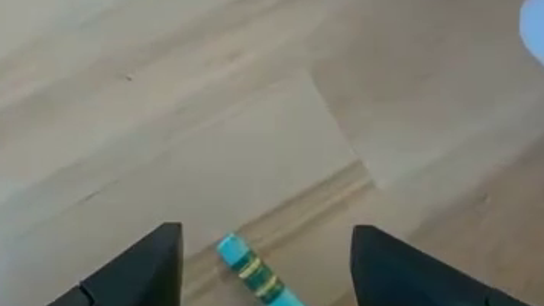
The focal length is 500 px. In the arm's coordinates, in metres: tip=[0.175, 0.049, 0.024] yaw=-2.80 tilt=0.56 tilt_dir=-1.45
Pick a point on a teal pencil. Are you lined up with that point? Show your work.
Teal pencil: pixel (259, 276)
Where the gripper would land: (253, 253)
Error right in the picture ≈ 0.001 m
Error up in the picture ≈ -0.006 m
Picture right, in the arm's axes = (cos(yaw), sin(yaw)) = (cos(-2.80), sin(-2.80)) = (-0.942, -0.335)
Picture up, in the arm's axes = (-sin(yaw), cos(yaw)) = (0.335, -0.942)
Move = error right × picture right + error up × picture up = 0.001 × (-0.942, -0.335) + (-0.006) × (0.335, -0.942) = (-0.003, 0.005) m
New position = tip + move = (0.175, 0.049) + (-0.003, 0.005) = (0.172, 0.054) m
Length of the move = √((-0.003)² + 0.005²) = 0.006 m
Lined up (within 0.02 m)? 0.006 < 0.02, so yes
